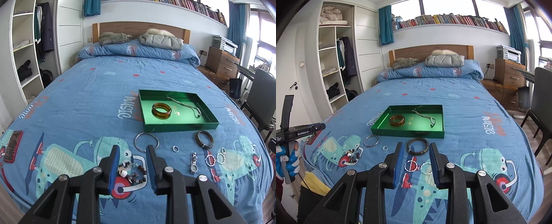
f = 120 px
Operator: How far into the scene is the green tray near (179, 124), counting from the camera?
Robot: 34.5 centimetres
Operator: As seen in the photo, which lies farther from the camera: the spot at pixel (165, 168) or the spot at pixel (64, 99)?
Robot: the spot at pixel (64, 99)
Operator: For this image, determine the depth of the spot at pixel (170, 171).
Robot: 7.4 centimetres
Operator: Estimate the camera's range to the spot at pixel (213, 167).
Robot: 26.1 centimetres
